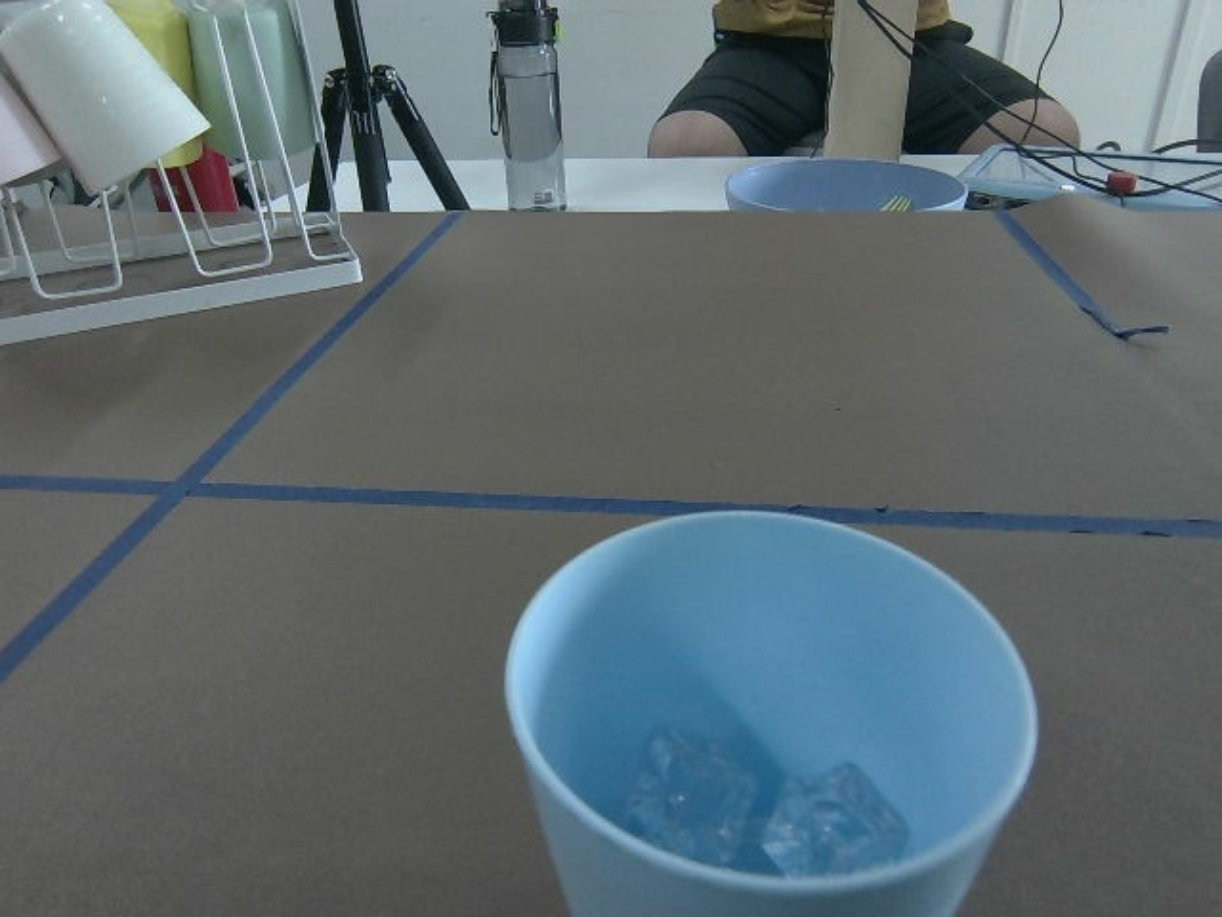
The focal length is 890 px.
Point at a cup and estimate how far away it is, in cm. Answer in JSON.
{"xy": [791, 639], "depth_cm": 17.2}
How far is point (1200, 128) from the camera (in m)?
1.373
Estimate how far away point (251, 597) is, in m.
0.290
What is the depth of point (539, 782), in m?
0.125
